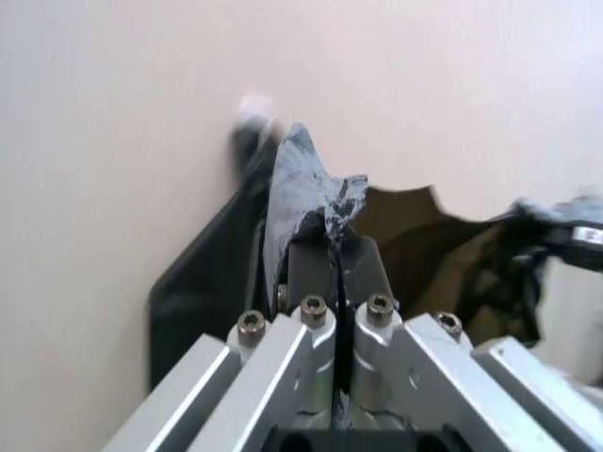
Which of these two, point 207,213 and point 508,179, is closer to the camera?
point 207,213

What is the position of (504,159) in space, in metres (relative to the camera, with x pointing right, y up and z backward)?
(0.586, 0.145, -0.858)

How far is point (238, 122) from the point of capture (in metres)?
0.43

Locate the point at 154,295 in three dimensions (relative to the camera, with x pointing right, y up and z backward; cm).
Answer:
(-17.4, -6.1, -36.7)

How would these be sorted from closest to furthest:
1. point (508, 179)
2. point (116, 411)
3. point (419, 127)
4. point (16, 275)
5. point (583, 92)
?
point (16, 275)
point (116, 411)
point (419, 127)
point (508, 179)
point (583, 92)

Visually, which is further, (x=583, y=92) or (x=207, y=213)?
(x=583, y=92)

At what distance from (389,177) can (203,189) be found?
1.225 ft

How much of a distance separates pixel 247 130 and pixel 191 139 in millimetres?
78

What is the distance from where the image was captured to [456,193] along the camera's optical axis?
2.459 ft

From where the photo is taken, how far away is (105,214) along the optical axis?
35.6cm

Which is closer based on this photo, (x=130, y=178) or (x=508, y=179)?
(x=130, y=178)

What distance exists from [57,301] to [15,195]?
0.09 metres

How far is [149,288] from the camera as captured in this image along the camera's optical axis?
39.1 cm

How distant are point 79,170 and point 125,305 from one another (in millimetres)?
130

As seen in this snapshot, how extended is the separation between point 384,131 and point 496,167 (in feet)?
1.49

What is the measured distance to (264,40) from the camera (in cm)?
43.7

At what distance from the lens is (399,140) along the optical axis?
24.37 inches

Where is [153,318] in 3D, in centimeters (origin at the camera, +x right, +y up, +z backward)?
(-17.4, -8.2, -36.4)

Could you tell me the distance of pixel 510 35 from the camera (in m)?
0.80

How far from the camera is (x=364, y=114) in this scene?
0.56 meters

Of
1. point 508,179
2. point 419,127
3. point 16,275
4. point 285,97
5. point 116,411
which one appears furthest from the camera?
point 508,179

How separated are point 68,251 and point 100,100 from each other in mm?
133

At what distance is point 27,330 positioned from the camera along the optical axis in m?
0.33
